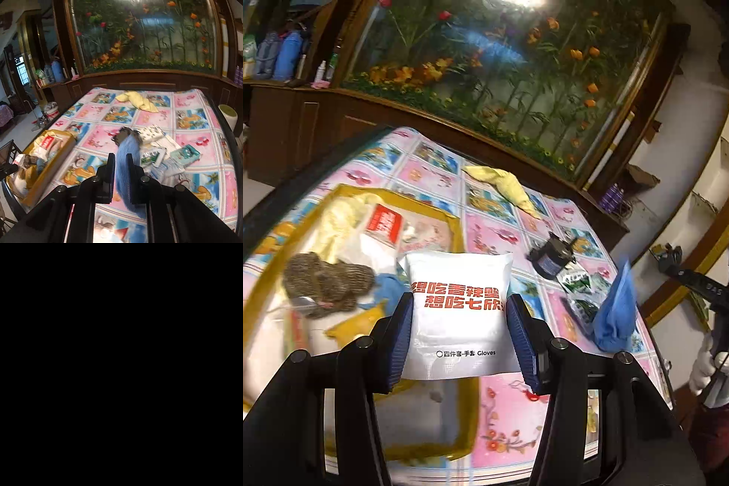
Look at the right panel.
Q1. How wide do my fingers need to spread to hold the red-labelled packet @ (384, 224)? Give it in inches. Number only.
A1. 1.5

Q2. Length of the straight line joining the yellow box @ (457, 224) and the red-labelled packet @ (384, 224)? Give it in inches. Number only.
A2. 4.3

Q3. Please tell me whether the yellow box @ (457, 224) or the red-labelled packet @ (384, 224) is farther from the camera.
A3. yellow box

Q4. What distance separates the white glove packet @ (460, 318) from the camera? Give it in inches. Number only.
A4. 4.4

